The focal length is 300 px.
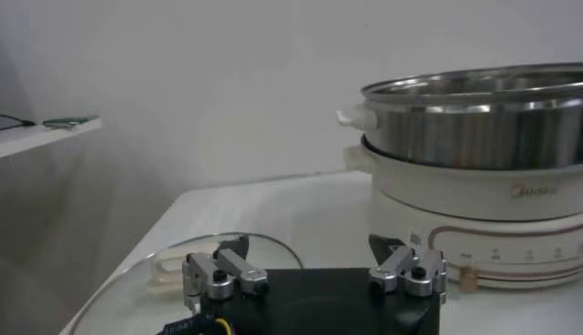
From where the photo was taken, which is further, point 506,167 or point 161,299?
point 161,299

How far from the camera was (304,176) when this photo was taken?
0.752m

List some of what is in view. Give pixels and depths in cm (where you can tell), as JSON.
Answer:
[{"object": "steel steamer", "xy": [475, 118], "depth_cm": 27.1}, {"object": "glass cover", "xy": [164, 268]}]

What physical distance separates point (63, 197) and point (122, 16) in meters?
0.482

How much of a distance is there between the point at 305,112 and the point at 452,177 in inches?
17.43

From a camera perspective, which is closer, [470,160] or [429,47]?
[470,160]

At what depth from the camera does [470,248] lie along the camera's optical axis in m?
0.317

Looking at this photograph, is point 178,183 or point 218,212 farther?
point 178,183

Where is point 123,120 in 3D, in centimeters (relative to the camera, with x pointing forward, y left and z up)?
(70.3, 40.4, 11.8)

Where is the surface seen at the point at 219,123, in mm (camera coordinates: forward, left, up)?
(707, 176, 111)

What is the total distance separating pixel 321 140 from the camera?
0.723 meters

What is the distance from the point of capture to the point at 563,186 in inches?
10.86

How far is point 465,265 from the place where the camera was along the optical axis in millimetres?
324

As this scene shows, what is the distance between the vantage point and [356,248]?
17.73 inches

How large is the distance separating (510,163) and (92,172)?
851mm

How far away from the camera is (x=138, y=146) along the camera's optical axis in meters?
0.725

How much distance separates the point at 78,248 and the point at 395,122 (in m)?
0.901

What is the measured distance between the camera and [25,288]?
0.860 metres
